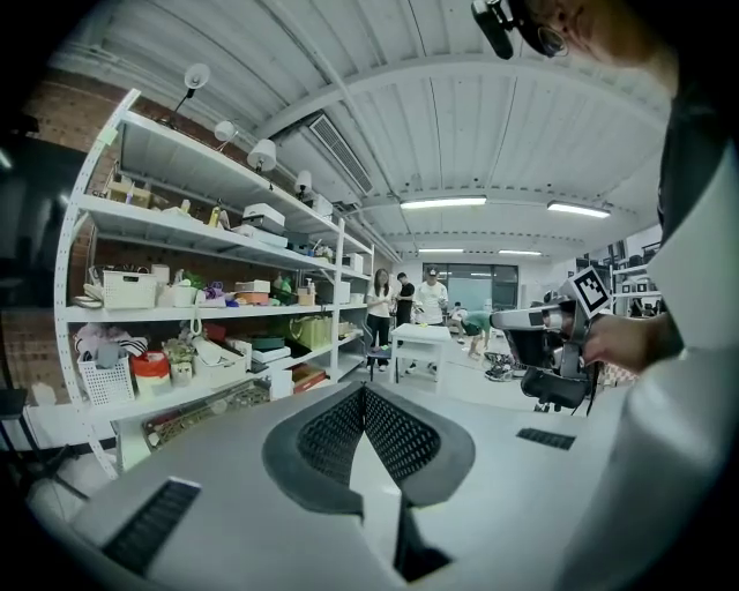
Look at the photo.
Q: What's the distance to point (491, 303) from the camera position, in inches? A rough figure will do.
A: 195 in
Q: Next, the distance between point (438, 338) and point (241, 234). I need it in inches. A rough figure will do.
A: 71 in
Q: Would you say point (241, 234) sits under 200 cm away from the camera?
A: Yes
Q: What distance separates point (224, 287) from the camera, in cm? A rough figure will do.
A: 126 cm
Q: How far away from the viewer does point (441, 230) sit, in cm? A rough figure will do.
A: 391 cm
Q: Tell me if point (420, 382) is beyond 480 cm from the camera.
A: No
